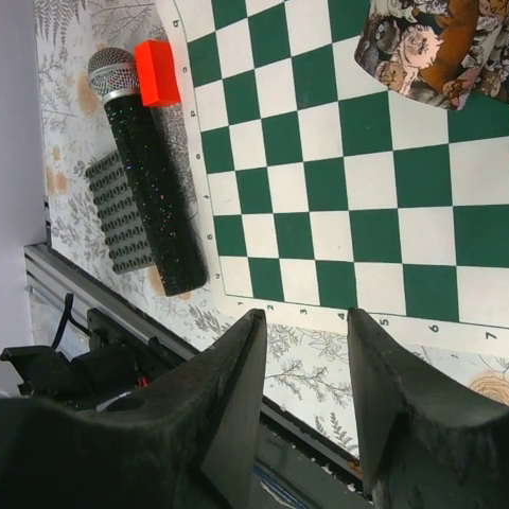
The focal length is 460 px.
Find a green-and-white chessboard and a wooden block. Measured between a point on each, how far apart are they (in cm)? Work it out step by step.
Green-and-white chessboard: at (402, 209), depth ~ 29.8 cm
Wooden block: at (153, 52), depth ~ 38.8 cm
Difference in the image plane ~ 24.1 cm
Depth difference = 38.8 - 29.8 = 9.0 cm
Distance = sqrt(difference in the image plane**2 + depth difference**2) = sqrt(24.1**2 + 9.0**2) = 25.7 cm
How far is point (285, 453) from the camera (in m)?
0.43
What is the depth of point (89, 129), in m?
0.52
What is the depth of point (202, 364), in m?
0.10
